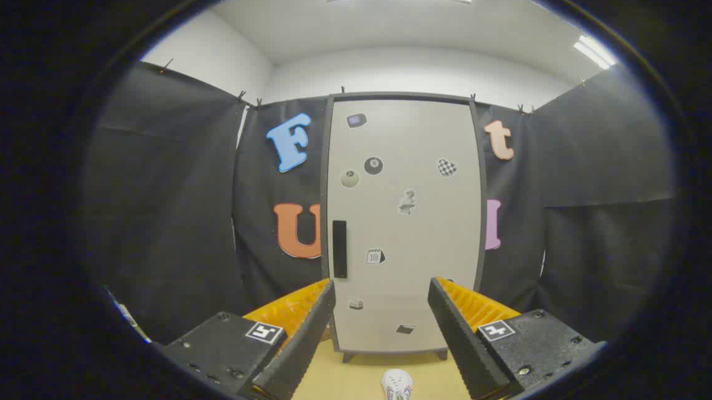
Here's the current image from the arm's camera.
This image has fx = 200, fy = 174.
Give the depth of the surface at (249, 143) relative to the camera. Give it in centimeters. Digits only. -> 112.7
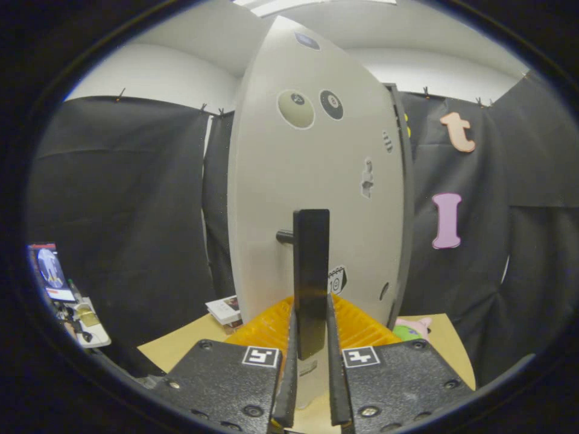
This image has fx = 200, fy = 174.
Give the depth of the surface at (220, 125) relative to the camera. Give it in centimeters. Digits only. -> 123.2
